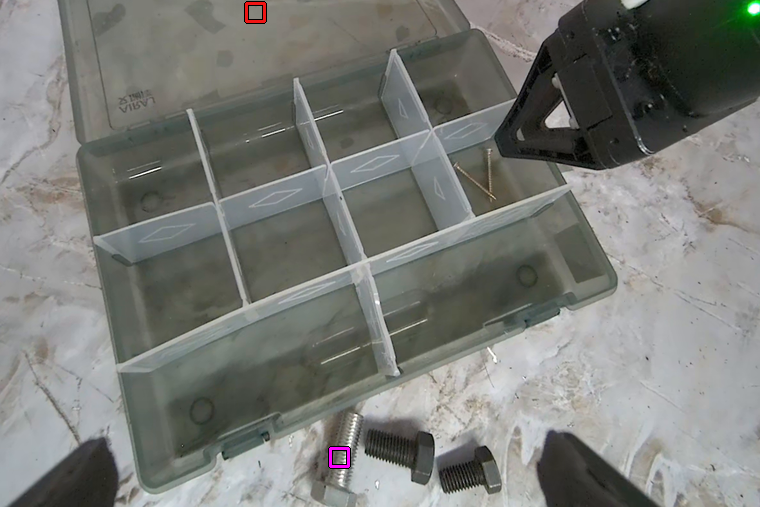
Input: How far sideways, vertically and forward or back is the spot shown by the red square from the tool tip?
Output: 6.0 centimeters to the left / 6.7 centimeters up / 35.2 centimeters forward
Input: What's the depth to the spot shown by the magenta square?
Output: 26.6 centimeters
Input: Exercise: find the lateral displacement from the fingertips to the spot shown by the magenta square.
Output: 0.7 centimeters to the right
